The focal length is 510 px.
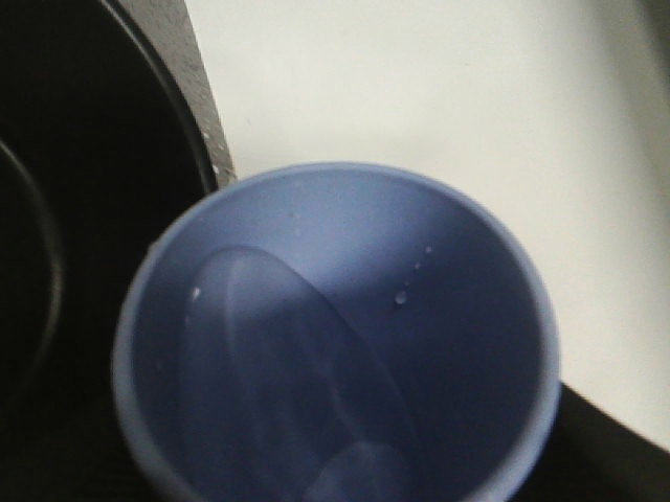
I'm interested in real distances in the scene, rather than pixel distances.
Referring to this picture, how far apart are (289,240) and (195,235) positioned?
2.6 cm

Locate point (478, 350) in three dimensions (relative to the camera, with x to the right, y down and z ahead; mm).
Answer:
(32, 25, 118)

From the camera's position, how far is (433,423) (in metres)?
0.091

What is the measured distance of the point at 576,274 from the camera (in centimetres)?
29.2

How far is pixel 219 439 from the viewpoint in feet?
0.249

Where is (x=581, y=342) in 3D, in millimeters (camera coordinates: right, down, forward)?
(139, 59, 295)

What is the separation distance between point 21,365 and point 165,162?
4.61 inches

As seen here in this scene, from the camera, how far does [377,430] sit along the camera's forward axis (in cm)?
14.5

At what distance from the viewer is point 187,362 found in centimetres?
10.3

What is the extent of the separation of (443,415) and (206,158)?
0.132 metres

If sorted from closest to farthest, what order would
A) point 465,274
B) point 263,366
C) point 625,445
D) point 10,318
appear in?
1. point 625,445
2. point 263,366
3. point 465,274
4. point 10,318

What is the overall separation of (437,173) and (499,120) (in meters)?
0.048

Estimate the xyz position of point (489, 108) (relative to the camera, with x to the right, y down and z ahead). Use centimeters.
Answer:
(8.9, -7.8, 30.4)

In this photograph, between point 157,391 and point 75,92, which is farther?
point 75,92

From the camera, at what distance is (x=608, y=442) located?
0.072m

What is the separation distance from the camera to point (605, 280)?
0.285 metres

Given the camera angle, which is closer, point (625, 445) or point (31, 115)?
point (625, 445)

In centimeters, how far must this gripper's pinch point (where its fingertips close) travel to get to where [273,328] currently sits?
2.3

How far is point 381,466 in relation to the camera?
5.51 inches

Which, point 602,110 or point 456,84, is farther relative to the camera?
point 456,84

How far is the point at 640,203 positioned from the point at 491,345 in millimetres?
204

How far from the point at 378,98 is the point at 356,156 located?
40 mm

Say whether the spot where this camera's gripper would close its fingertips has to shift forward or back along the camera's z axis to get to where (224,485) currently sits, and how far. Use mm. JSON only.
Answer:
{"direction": "back", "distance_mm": 43}

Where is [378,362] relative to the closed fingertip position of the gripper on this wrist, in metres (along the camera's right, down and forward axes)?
(0.011, 0.004, 0.031)

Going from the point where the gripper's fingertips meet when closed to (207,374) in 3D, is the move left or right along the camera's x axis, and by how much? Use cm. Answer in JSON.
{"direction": "left", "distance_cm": 2.8}

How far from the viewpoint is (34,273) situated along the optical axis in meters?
0.232

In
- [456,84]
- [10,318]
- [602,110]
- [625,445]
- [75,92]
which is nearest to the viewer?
[625,445]
